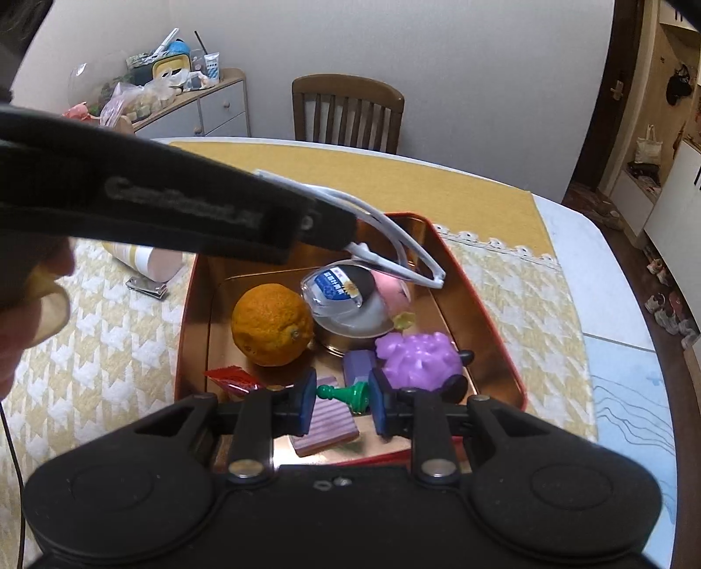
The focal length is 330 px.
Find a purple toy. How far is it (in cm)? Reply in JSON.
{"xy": [419, 360], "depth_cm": 17.4}
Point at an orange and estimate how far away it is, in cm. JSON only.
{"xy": [271, 318], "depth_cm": 18.5}
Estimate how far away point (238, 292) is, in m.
0.26
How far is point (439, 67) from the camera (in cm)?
82.7
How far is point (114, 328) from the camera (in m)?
0.24
